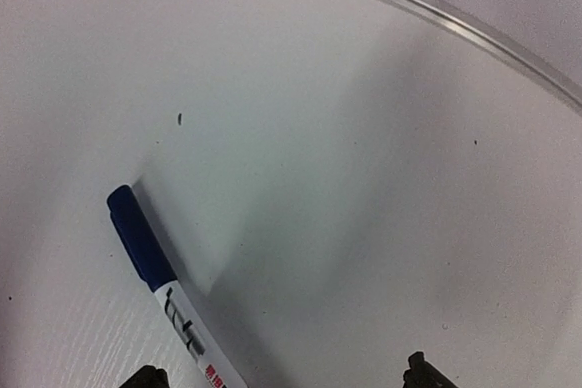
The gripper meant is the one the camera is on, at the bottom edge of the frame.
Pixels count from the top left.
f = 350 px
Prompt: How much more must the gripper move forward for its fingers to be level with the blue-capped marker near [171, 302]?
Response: 1.0 in

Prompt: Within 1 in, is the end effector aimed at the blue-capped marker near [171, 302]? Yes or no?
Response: no

